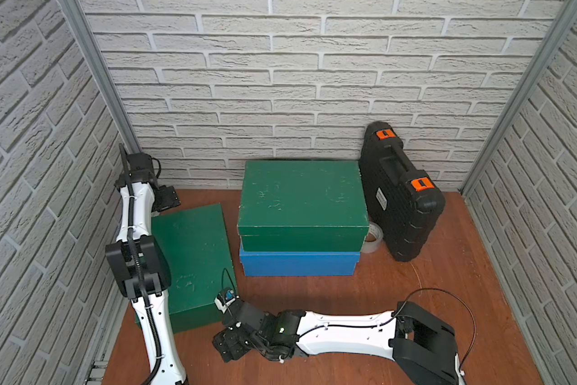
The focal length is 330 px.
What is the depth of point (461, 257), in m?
1.05
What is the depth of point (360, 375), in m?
0.83
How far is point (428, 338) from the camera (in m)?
0.52
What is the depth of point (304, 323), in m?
0.59
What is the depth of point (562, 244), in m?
0.82
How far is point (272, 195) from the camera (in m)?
0.90
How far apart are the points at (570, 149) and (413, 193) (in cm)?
38.2
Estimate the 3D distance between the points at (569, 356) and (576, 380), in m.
0.05
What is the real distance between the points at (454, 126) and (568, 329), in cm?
65.3
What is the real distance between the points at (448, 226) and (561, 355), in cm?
46.5
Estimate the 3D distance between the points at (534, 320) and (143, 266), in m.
1.03
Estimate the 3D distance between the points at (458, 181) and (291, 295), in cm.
79.6
